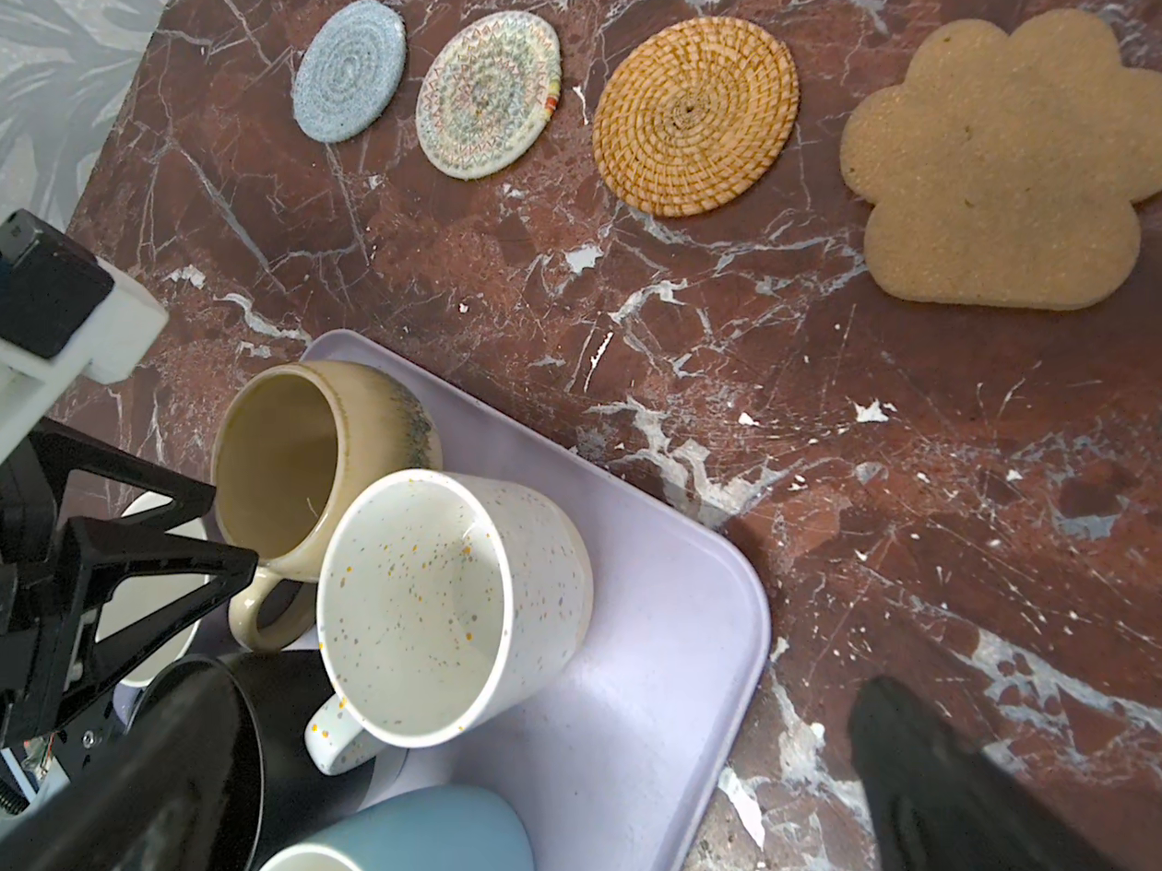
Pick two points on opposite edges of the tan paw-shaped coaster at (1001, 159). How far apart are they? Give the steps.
Actual size ≈ 11.6 cm
Edges: (1007, 305), (1025, 23)
Size in the image = sqrt((1025 - 1007)^2 + (305 - 23)^2) = 283 px
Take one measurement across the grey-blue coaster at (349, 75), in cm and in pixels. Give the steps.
Actual size ≈ 10.6 cm
Edges: (312, 138), (387, 6)
Size in the image = sqrt((387 - 312)^2 + (138 - 6)^2) = 152 px
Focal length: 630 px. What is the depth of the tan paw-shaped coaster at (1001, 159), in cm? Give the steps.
Depth = focal length * actual size / size in the image = 630 * 11.6 / 283 = 25.8 cm
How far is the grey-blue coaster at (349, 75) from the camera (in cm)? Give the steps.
Depth = focal length * actual size / size in the image = 630 * 10.6 / 152 = 43.9 cm
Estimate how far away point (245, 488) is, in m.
0.31
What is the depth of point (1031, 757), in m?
0.22
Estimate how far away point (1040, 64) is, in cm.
25.8
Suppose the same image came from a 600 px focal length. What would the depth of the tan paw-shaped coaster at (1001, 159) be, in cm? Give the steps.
Depth = focal length * actual size / size in the image = 600 * 11.6 / 283 = 24.6 cm
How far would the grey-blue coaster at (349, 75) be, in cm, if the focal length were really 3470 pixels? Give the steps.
Depth = focal length * actual size / size in the image = 3470 * 10.6 / 152 = 242.0 cm
